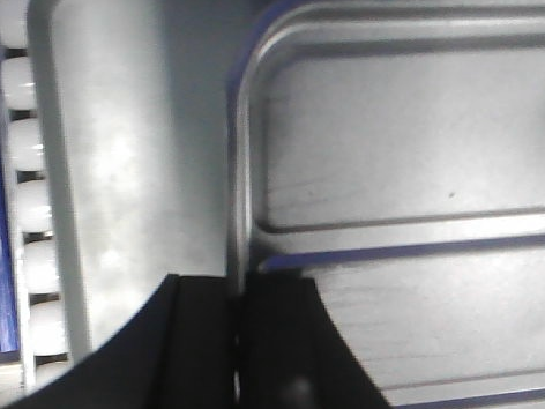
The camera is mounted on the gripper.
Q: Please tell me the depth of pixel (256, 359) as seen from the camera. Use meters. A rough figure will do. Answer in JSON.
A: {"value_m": 0.08}
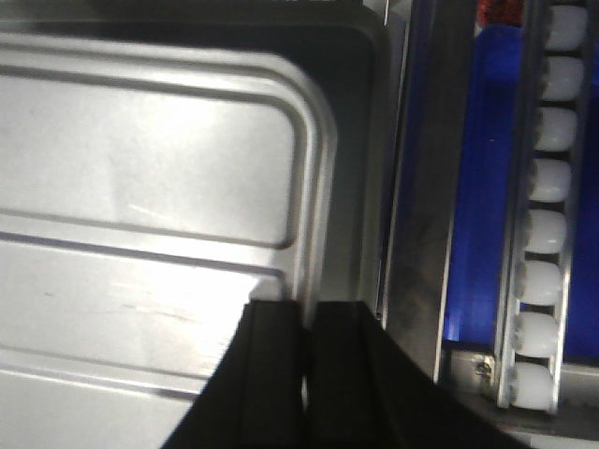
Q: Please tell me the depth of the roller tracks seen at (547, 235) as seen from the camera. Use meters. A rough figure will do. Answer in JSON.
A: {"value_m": 0.30}
